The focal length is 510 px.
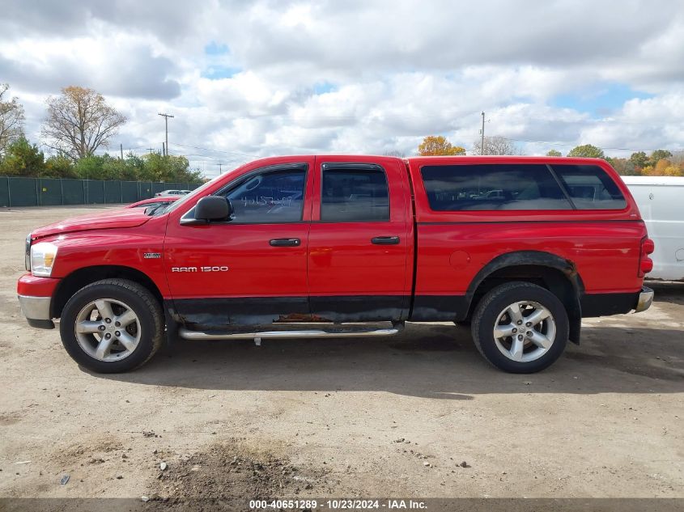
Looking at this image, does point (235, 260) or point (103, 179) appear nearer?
point (235, 260)

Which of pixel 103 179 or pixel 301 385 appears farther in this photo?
pixel 103 179

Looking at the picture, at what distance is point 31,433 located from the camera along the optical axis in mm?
3543

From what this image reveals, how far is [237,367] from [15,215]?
29.1 metres

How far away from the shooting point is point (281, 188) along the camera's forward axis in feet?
15.0

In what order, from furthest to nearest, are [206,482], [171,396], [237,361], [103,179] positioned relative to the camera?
[103,179]
[237,361]
[171,396]
[206,482]

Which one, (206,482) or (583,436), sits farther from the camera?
(583,436)

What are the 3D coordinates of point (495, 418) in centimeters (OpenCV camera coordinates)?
(114, 120, 378)

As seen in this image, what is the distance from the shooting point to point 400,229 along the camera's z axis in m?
4.46

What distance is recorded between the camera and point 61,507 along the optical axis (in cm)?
272

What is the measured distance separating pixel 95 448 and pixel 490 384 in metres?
3.10

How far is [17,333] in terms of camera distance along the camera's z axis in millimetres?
5820

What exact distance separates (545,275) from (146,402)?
364cm

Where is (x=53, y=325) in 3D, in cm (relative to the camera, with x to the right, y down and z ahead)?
(-259, 63, 459)

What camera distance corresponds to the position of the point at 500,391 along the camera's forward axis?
429 centimetres

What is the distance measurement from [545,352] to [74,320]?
4190 millimetres

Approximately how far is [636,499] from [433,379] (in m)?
1.92

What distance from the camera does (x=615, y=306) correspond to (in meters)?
4.68

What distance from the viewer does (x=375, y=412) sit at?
385 cm

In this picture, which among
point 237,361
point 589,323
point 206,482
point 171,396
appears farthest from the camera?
point 589,323

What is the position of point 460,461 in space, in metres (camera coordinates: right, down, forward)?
(0.74, 1.28, 3.19)

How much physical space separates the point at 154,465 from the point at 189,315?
1.62 metres

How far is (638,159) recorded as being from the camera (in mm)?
72688
